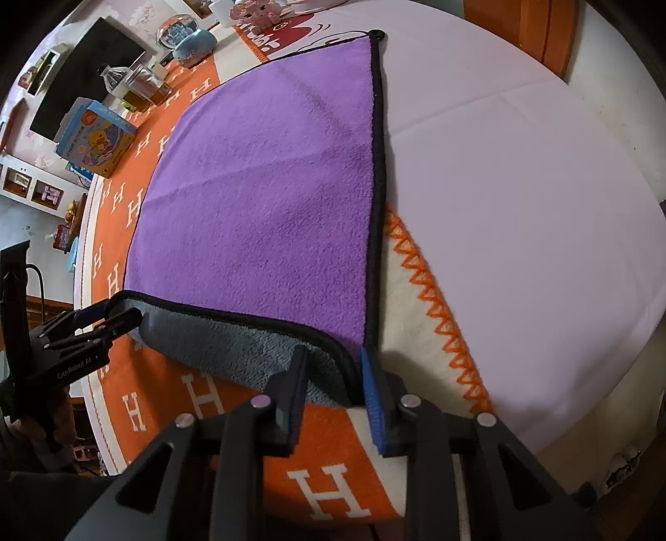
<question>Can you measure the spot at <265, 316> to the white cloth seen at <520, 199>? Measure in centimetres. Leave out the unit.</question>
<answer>17.3</answer>
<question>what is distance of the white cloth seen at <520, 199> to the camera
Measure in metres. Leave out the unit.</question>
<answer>0.118</answer>
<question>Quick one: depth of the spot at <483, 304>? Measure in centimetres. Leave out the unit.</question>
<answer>11.9</answer>
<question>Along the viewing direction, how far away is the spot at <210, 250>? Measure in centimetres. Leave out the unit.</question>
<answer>18.0</answer>
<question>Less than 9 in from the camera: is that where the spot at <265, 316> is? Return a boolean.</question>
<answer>true</answer>
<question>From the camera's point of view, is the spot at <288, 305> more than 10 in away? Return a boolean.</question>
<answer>false</answer>
